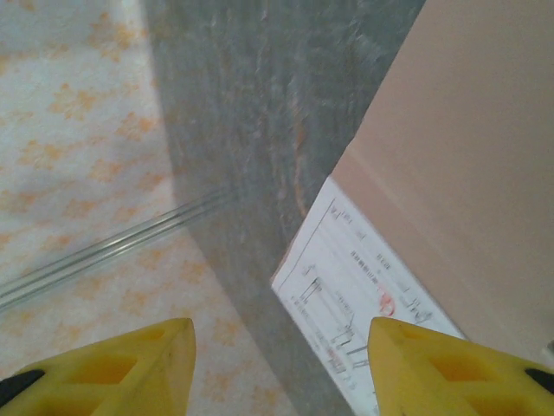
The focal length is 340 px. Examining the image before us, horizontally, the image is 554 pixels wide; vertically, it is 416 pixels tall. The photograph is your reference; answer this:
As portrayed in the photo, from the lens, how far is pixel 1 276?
1.937 feet

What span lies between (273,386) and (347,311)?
1.531 feet

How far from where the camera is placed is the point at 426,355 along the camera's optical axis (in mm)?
69

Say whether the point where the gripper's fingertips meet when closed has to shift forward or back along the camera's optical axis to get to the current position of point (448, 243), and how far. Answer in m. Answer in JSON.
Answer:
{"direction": "forward", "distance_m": 0.045}

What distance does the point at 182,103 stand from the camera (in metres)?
0.371

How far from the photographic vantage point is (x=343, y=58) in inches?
5.78

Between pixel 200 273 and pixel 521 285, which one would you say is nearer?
pixel 521 285

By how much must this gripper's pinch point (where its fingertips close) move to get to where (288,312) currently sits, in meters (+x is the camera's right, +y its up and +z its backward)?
(0.008, -0.081, -0.273)

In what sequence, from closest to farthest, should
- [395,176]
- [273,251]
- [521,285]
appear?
[521,285] → [395,176] → [273,251]

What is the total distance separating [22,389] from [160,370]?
2.3cm

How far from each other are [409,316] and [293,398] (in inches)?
17.21

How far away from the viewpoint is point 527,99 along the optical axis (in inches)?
3.68

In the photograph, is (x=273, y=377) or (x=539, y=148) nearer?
(x=539, y=148)

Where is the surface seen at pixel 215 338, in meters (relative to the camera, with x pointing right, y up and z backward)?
(-0.126, -0.256, -0.649)

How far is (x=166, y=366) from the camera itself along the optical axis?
0.237 feet

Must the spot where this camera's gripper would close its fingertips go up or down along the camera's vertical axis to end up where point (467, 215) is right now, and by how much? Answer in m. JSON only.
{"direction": "up", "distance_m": 0.031}

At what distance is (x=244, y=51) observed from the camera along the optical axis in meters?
0.214

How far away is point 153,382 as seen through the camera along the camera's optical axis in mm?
65

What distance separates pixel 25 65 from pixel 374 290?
400mm

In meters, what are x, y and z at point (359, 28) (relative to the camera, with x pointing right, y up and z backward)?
(0.031, 0.070, -0.133)

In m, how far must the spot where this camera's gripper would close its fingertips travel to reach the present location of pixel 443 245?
0.085

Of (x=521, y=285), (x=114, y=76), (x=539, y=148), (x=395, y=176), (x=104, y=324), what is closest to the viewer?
(x=539, y=148)

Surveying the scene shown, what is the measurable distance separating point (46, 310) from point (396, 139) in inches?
28.16

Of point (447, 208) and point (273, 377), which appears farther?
point (273, 377)

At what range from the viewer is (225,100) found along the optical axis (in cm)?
27.0

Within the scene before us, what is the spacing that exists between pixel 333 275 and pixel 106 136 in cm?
39.8

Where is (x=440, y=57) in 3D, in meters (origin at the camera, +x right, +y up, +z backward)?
(0.052, 0.048, -0.110)
